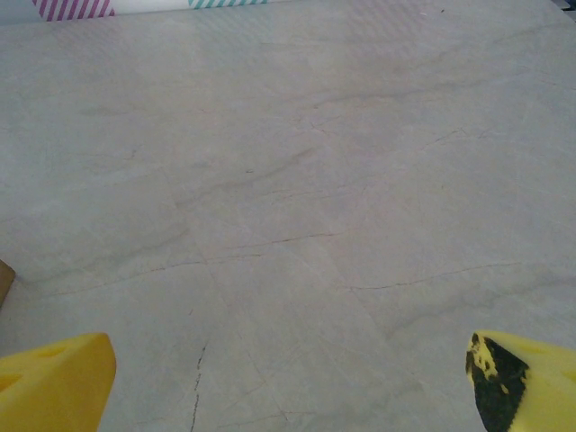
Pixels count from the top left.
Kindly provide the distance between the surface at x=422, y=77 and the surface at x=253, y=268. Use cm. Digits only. 20.8
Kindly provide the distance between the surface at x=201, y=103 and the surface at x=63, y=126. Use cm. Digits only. 11.0
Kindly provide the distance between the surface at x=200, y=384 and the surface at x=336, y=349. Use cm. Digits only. 6.0
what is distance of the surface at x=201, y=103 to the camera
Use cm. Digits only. 27.8
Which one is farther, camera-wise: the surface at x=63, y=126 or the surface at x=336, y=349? surface at x=63, y=126
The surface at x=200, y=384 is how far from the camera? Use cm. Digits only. 15.0
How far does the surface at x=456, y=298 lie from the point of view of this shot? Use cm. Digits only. 16.5
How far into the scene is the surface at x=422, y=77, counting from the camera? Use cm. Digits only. 27.8
